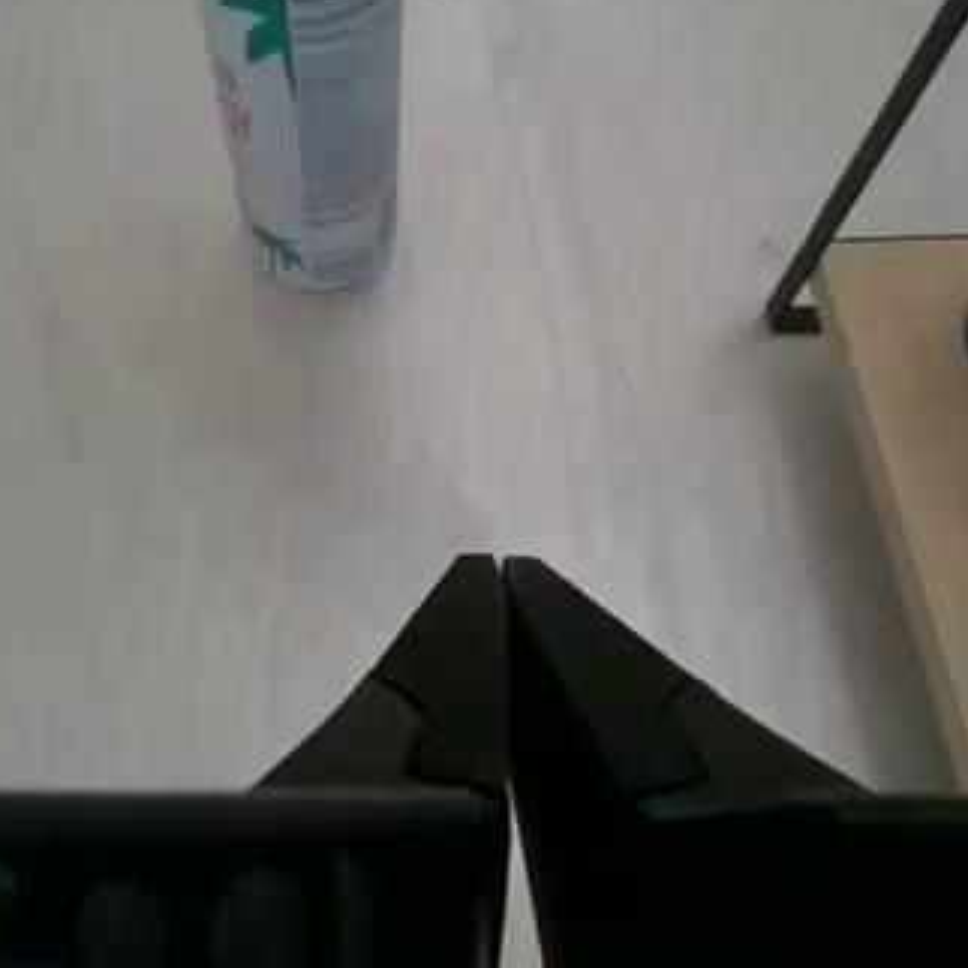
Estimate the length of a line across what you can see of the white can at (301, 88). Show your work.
True size ≈ 5.2 cm
Edges: (217, 88), (398, 88)
Apparent size = 398 - 217 = 181 px
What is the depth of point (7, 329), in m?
0.35
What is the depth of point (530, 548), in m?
0.32
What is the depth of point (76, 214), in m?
0.38
